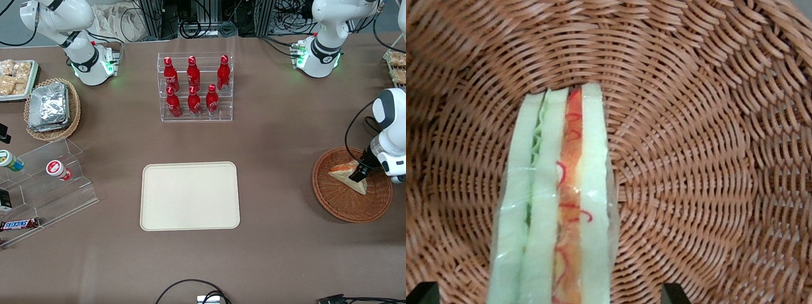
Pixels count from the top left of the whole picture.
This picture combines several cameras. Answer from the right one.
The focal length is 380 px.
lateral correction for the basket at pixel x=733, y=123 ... right
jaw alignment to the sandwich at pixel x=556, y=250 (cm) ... right 0 / up 2
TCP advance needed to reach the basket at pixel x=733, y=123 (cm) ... 9
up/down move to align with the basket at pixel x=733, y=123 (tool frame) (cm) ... up 7
